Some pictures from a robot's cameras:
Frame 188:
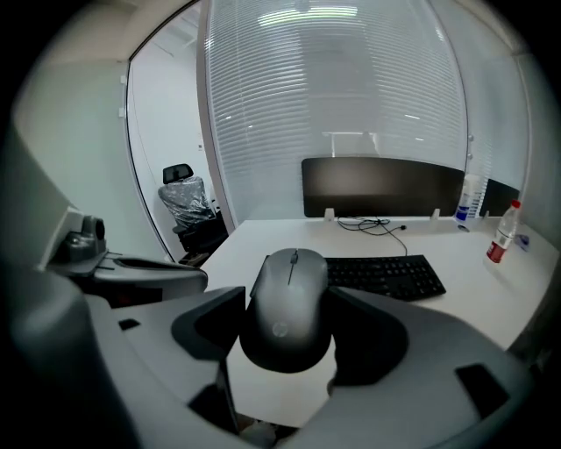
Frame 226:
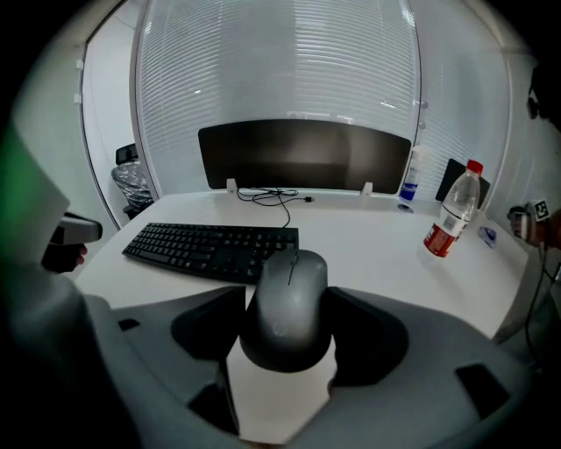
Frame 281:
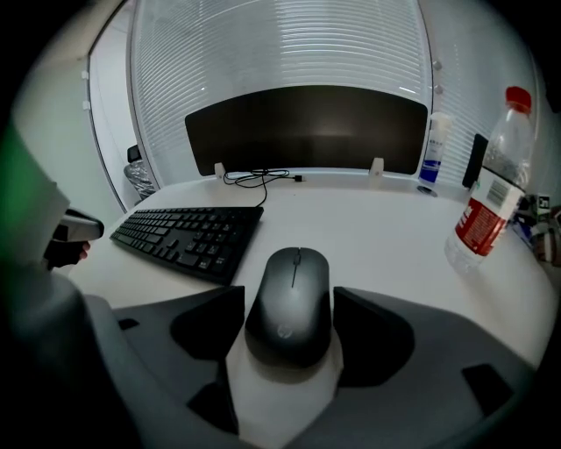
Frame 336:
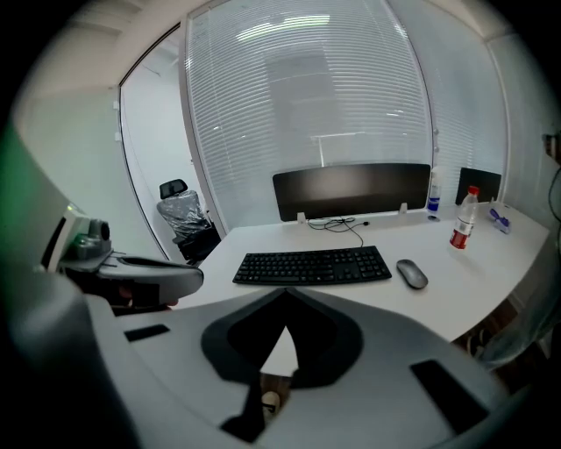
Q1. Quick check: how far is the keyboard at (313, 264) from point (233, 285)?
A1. My estimate is 248 mm.

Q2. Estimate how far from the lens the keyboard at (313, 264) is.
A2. About 368 mm.

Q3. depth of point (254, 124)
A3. Roughly 531 mm.

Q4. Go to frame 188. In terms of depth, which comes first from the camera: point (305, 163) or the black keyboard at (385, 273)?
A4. That's the black keyboard at (385, 273).

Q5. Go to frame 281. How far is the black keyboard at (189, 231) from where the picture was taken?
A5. 178 mm from the camera.

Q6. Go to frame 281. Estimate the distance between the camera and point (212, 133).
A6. I'd estimate 363 mm.

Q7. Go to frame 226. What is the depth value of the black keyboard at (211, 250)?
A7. 226 mm from the camera.

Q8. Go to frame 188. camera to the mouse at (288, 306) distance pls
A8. That's 77 mm.

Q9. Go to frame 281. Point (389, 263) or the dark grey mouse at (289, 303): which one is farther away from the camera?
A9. I'd go with point (389, 263).

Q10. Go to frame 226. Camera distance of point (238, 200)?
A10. 447 mm.

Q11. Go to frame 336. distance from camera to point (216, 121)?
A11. Depth: 535 mm.

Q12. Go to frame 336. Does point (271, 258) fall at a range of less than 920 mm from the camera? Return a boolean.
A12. True

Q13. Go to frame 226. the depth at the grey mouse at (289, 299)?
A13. Roughly 79 mm from the viewpoint.

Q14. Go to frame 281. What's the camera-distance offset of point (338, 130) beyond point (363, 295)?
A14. Looks like 247 mm.

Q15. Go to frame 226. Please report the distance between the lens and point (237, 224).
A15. 327 mm, roughly.

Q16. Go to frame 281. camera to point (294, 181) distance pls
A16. Its depth is about 344 mm.

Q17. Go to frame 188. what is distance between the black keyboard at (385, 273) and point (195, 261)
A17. About 1940 mm apart.

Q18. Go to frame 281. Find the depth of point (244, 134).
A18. The camera is 358 mm from point (244, 134).

